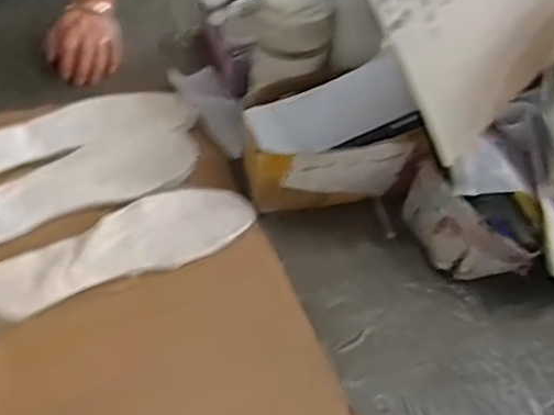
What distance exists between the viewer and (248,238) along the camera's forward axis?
727mm

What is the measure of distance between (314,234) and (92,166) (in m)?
0.251

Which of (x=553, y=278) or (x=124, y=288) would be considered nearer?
(x=124, y=288)

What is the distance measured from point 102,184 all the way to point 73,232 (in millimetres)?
66

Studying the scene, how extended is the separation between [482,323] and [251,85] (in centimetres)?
37.6

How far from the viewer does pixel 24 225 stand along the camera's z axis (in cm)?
70.0

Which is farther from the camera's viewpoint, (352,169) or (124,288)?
(352,169)

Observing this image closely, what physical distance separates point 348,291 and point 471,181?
15.9 centimetres

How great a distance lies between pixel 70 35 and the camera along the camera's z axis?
0.924m

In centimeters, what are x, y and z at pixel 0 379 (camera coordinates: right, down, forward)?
(-23.4, 14.6, 57.8)

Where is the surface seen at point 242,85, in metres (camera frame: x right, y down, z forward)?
(-0.046, -0.150, 0.900)

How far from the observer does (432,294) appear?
718 millimetres

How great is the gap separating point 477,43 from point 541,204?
6.61 inches

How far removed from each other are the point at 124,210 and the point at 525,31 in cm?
44.1

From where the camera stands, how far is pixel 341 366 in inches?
25.83

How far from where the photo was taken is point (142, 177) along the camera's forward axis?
0.763 m

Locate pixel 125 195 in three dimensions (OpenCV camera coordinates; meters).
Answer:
(-0.160, -0.012, 0.743)

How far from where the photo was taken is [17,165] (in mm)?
766

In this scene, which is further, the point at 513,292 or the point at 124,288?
the point at 513,292

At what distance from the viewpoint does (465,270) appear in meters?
0.734

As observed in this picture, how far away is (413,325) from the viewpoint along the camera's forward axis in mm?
689
